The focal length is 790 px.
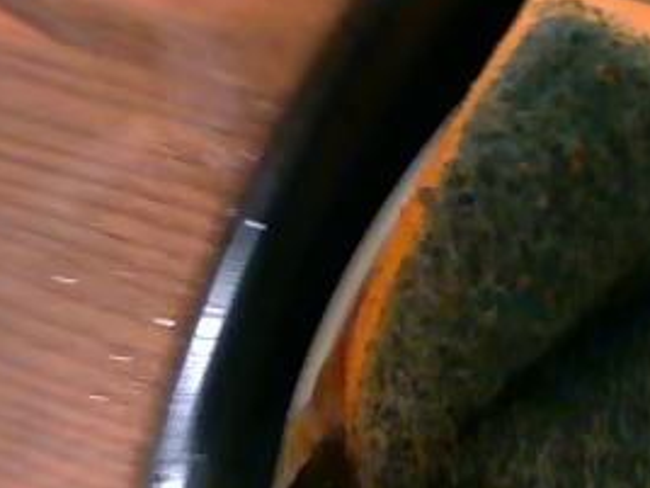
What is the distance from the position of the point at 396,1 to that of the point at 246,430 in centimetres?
6.6

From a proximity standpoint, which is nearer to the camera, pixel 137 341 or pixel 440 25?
pixel 440 25

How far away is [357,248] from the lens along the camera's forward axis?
0.360ft

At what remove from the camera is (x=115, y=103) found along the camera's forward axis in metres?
0.11

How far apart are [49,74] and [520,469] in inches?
3.34

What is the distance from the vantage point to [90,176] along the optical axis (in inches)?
4.65

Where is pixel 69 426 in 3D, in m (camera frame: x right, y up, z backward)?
(-0.039, -0.028, -0.130)

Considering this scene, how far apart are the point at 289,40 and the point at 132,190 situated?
32 mm

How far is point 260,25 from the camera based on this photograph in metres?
0.11

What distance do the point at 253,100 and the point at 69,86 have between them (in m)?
0.03

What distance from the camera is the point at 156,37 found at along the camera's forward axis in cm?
11.0

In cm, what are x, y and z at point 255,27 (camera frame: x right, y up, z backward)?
(-0.9, 2.9, -10.6)

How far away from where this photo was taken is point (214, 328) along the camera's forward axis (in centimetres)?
11.9

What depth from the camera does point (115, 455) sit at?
12.9 centimetres

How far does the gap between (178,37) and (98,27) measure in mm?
12

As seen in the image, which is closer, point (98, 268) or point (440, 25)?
point (440, 25)

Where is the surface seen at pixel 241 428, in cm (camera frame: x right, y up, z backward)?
(-1.2, -2.7, -12.2)

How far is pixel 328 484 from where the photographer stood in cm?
7.6

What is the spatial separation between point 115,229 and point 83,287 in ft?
0.04

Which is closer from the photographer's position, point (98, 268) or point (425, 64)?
point (425, 64)

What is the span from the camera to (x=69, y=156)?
11.8 centimetres
